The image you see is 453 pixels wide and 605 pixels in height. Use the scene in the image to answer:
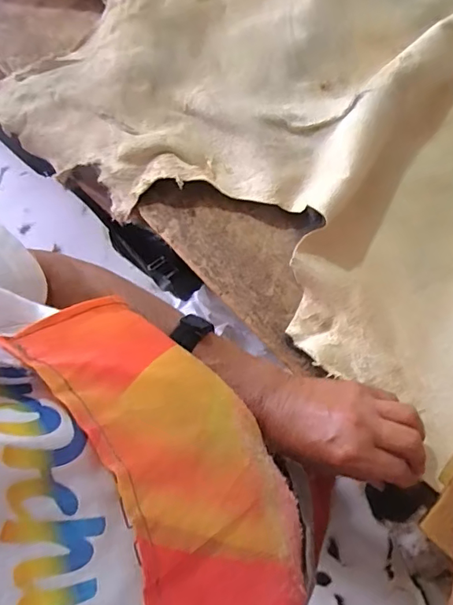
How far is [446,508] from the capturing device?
0.318 meters

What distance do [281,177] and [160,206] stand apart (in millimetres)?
118

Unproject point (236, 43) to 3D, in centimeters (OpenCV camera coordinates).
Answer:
(2.0, -27.4, 47.1)

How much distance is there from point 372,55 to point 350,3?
65mm

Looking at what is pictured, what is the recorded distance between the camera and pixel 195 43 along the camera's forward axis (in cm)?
48.0

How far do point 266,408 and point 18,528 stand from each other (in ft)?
0.647

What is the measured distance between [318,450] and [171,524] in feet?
0.490

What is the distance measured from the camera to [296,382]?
36.4 cm

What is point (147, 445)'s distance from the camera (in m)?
0.214

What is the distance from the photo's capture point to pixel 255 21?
18.45 inches

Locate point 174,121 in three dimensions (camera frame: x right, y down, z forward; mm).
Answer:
(-41, -184, 470)

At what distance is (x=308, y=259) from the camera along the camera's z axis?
383 mm

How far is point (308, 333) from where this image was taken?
387 mm

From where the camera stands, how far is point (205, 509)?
0.216 m

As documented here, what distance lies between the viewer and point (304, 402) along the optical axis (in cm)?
34.6

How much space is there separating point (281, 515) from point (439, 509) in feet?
0.500

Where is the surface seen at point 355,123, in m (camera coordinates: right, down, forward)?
(0.121, -0.163, 0.380)

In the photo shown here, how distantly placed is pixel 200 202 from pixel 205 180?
0.023 meters
